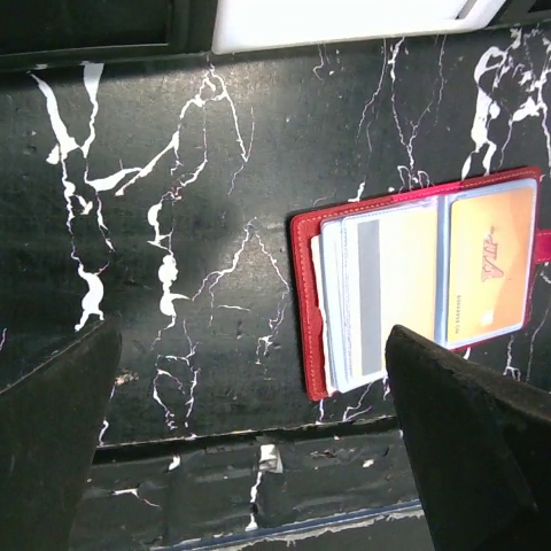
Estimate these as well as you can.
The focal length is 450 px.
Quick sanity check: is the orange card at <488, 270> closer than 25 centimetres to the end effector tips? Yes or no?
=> Yes.
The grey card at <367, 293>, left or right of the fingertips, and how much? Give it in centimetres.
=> Right: 6 centimetres.
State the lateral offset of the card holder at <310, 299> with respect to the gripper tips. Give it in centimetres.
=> Right: 3 centimetres.
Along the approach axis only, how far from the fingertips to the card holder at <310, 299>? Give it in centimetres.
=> Approximately 6 centimetres.
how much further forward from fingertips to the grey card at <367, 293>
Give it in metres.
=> Approximately 0.06 metres.
